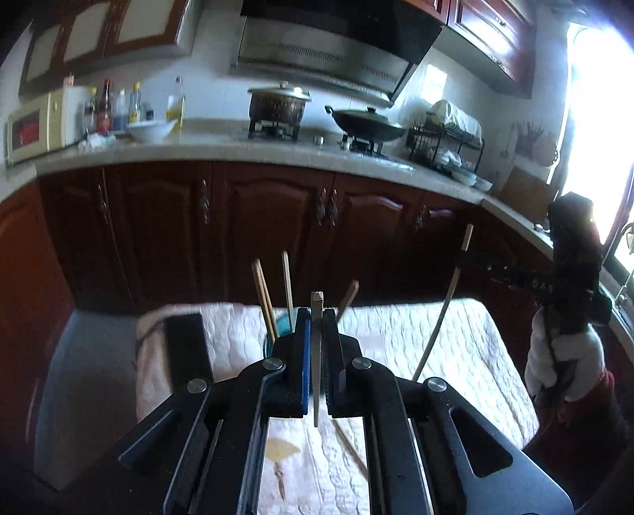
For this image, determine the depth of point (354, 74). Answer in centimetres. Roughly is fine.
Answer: Somewhere near 98 cm.
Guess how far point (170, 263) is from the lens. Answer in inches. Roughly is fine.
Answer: Point (170, 263) sits about 32 in away.
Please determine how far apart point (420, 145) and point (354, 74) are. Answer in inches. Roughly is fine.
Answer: Close to 24 in.
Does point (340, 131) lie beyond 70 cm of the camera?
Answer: yep
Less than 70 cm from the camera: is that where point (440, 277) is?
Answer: nope
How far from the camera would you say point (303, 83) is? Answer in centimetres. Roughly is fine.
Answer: It's roughly 102 cm from the lens.
